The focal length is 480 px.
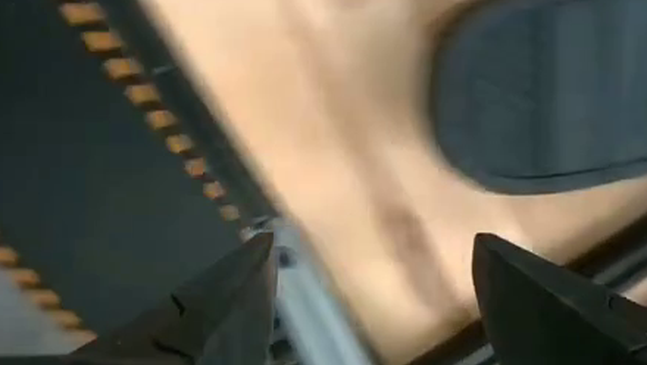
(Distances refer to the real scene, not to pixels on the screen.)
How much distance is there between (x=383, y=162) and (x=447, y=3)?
0.260ft

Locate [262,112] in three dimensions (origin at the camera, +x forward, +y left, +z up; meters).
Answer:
(0.217, 0.027, 0.032)

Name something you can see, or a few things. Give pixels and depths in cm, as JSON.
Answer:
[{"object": "charcoal slide", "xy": [638, 71], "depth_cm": 16.9}]

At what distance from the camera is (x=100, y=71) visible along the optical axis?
20.5cm

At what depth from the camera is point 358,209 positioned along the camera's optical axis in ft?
0.77

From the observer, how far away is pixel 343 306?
0.805ft

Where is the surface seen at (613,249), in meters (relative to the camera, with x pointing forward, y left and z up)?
(0.244, -0.153, -0.035)

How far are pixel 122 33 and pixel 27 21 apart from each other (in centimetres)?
3.7

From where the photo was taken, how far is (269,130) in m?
0.22

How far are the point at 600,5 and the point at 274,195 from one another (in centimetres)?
15.2

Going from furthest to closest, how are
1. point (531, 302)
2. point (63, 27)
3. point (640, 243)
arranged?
1. point (640, 243)
2. point (63, 27)
3. point (531, 302)

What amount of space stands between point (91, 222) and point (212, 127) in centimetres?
6.9

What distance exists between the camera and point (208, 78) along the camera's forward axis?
21.1cm

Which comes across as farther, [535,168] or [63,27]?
[63,27]

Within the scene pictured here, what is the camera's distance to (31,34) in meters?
0.20

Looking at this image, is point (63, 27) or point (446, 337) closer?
point (63, 27)

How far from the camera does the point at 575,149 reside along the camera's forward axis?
0.17 meters

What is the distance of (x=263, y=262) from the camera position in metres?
0.09
